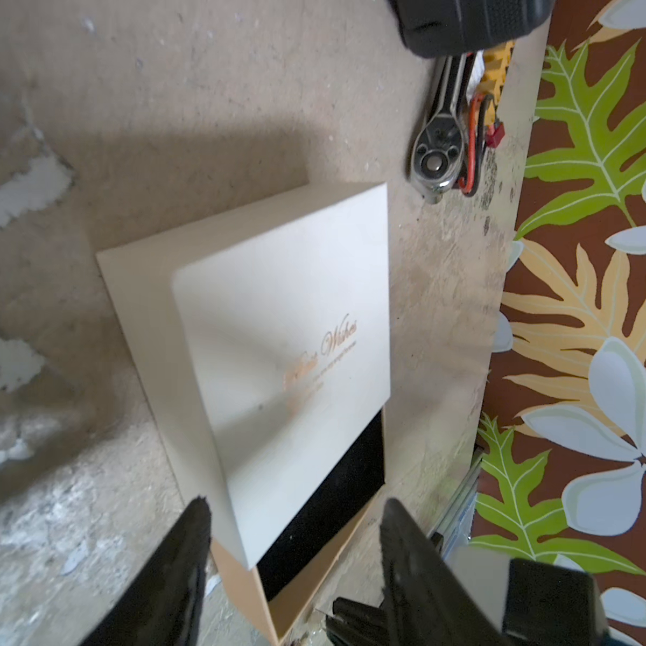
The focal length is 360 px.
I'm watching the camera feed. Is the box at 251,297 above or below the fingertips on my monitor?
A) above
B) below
A
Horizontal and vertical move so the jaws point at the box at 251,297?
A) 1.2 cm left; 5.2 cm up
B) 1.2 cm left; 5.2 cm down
A
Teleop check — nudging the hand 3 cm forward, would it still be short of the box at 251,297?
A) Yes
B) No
B
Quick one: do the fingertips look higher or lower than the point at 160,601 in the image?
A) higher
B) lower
A
